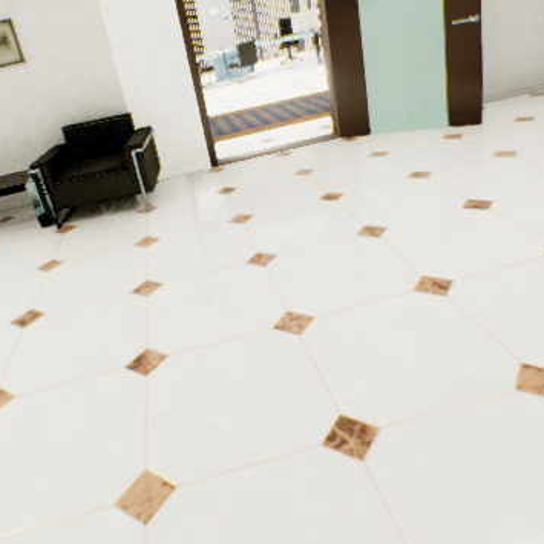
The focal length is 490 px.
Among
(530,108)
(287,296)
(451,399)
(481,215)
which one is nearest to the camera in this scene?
(451,399)

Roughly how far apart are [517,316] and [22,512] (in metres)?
2.15

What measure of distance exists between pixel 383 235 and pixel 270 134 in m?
3.39

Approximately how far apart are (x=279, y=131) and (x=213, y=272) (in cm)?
360

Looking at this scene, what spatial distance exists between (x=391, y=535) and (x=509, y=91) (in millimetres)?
5547

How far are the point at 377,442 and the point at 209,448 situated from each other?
61 cm

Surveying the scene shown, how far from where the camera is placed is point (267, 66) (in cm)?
1334

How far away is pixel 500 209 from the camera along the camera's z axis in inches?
129

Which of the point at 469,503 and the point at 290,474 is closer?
the point at 469,503

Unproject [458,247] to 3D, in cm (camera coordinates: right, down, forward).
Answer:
(106, -16, 293)

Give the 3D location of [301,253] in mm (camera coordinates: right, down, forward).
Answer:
(174, -134, 3164)

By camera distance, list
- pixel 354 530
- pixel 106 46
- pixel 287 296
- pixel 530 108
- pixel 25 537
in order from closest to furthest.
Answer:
pixel 354 530 → pixel 25 537 → pixel 287 296 → pixel 106 46 → pixel 530 108

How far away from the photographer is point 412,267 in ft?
9.24

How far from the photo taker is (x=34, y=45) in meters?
4.28

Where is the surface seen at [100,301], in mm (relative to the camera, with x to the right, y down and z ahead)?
(-1081, 170, 3031)

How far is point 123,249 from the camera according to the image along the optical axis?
3681mm

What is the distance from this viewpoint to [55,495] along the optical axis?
1.84m

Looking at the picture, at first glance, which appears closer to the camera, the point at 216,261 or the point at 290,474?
the point at 290,474

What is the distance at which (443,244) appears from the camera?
2.99m

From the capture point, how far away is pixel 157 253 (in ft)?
11.5

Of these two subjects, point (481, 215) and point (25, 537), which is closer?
point (25, 537)

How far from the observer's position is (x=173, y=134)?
16.4ft

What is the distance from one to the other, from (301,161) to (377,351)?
3007 millimetres
